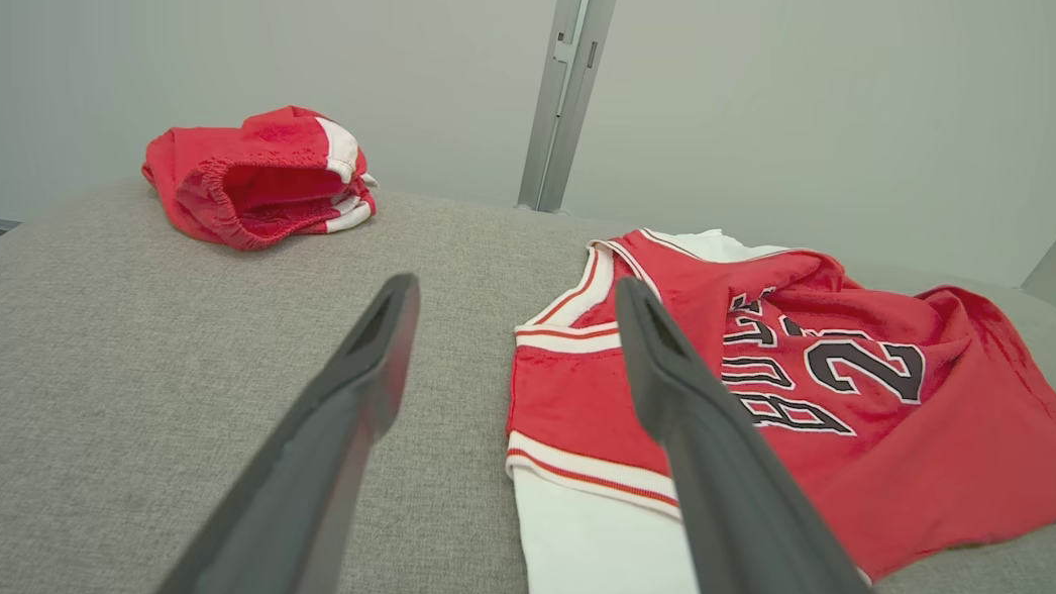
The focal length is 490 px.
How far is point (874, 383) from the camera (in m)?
0.297
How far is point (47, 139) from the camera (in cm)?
72.8
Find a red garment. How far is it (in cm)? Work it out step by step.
Pixel: (256, 183)
Edges: (160, 199), (364, 160)
Size in the image = √((364 - 160)² + (199 - 160)²) = 208 px
Actual size ≈ 14.7 cm
Depth = focal length · actual size / size in the image = 490 · 14.7 / 208 = 34.6 cm
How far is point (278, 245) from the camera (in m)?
0.341
